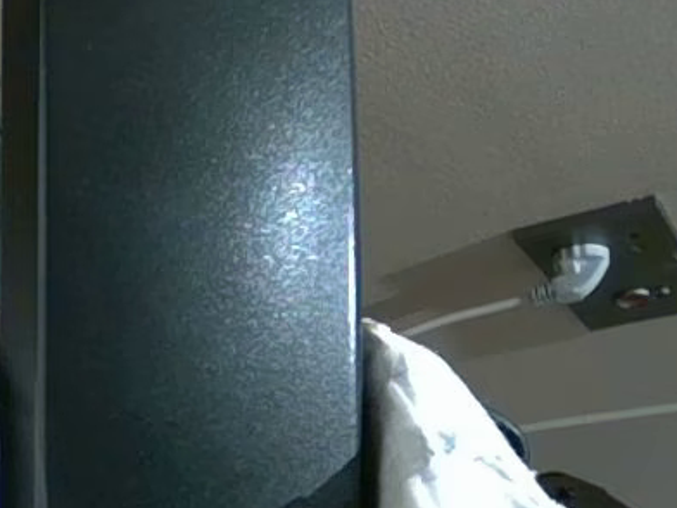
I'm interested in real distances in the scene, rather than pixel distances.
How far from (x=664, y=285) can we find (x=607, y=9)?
30.4 cm

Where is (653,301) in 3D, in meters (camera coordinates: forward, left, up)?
(0.885, -0.217, -0.038)

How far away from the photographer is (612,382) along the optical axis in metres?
1.008

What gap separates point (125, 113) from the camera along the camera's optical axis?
0.106 metres

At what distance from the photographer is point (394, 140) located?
27.39 inches

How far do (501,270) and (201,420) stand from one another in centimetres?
75.3

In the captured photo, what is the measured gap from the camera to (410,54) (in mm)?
626

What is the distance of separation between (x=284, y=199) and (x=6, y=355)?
0.097 feet

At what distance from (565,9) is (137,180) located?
1.733ft

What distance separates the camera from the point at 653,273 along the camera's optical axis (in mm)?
848

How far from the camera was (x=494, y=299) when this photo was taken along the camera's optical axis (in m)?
0.889

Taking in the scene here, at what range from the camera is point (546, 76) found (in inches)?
25.84

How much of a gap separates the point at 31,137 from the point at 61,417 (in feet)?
0.085

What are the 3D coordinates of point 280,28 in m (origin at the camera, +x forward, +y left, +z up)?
(0.113, 0.006, 0.021)

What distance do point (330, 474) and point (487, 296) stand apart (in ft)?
2.579

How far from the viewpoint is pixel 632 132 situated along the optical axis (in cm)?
70.6

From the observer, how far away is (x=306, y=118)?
0.112 meters

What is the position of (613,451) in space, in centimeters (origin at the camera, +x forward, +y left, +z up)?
(102.5, -22.6, -17.0)
